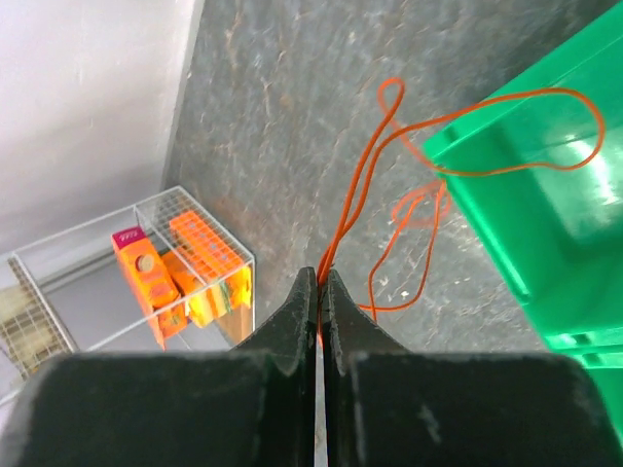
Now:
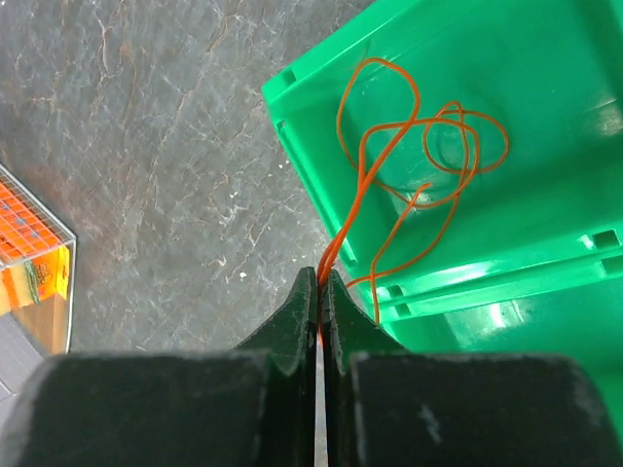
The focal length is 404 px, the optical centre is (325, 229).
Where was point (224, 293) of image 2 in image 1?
[387, 310]
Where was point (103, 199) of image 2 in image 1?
[274, 225]
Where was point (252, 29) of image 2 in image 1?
[400, 68]
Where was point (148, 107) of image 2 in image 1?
[307, 147]
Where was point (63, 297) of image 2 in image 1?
[247, 306]
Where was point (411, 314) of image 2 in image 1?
[603, 364]
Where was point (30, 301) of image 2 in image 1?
[225, 311]
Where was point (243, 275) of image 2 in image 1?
[405, 294]
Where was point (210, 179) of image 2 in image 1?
[367, 207]
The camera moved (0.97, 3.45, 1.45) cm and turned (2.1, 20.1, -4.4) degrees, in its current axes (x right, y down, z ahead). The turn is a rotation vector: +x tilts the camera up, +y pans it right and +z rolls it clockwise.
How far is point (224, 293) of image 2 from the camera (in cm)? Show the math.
Same point in image 1: (387, 310)
Lens distortion: small
Corrected for the turn = (387, 310) rotated by (-2.1, -20.1, 4.4) degrees = (237, 326)
Disparity in y = 326 - 293 = 33 px
Pixels from centre = 326 - 229 = 97 px
Depth = (focal length * move down - pixels from centre * move ahead) / disparity = (404 * 3.45 - 97 * 1.45) / 33 = (1393.8 - 140.65) / 33 = 1253.15 / 33 = 38.0 cm
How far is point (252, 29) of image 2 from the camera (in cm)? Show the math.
Same point in image 1: (400, 68)
Lens distortion: small
Corrected for the turn = (400, 68) rotated by (-2.1, -20.1, 4.4) degrees = (268, 87)
Disparity in y = 87 - 29 = 58 px
Pixels from centre = 87 - 229 = -142 px
Depth = (focal length * move down - pixels from centre * move ahead) / disparity = (404 * 3.45 - (-142) * 1.45) / 58 = (1393.8 - (-205.9)) / 58 = 1599.7 / 58 = 27.6 cm
